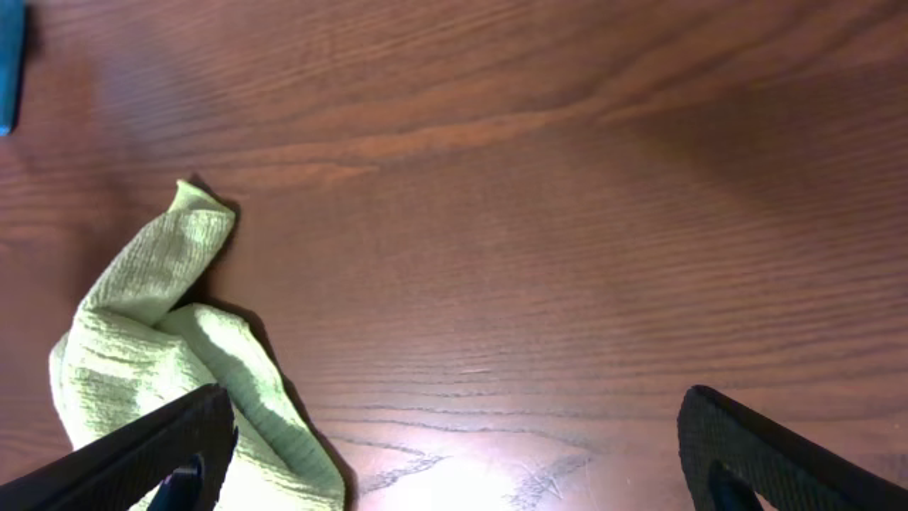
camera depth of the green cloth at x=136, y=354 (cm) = 29.1
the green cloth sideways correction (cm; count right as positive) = -20.1
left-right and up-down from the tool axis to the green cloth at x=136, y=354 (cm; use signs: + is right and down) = [-20.1, 10.8]
